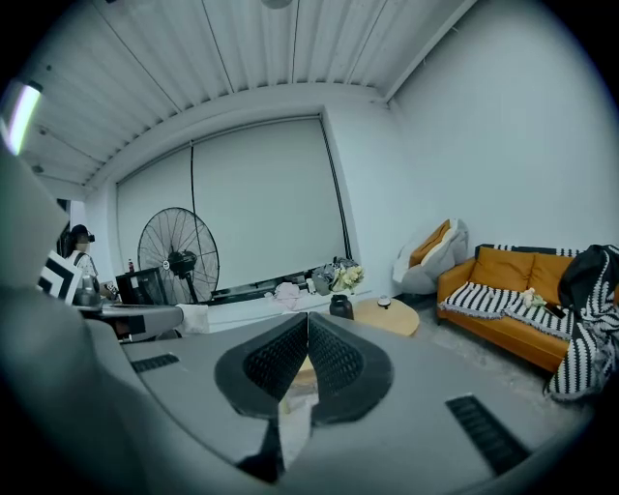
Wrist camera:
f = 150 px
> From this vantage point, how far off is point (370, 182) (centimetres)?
143.1 cm
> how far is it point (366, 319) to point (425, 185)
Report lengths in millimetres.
1646 mm
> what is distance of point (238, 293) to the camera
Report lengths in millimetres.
1671 mm
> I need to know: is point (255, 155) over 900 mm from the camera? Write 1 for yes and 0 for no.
1
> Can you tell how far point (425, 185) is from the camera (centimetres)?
138.7 cm
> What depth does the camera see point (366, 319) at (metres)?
0.791 m
